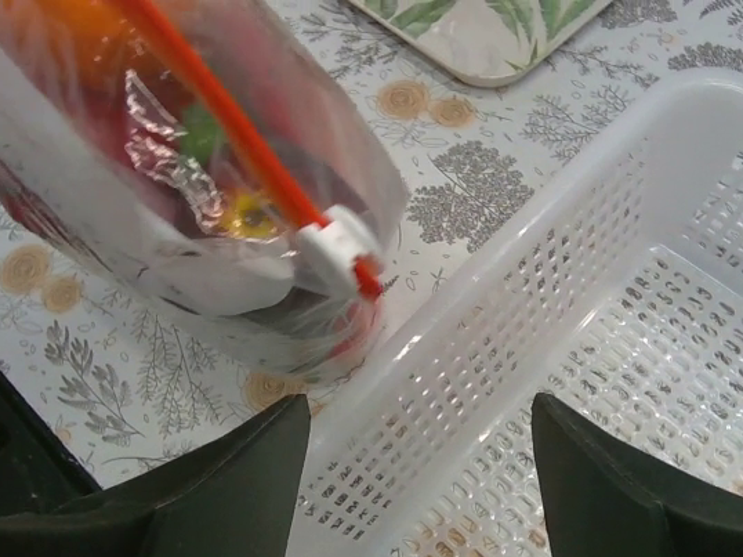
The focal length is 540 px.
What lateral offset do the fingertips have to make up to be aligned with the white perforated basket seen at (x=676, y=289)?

0.160 metres right.

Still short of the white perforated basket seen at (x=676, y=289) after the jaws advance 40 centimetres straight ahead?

Nope.

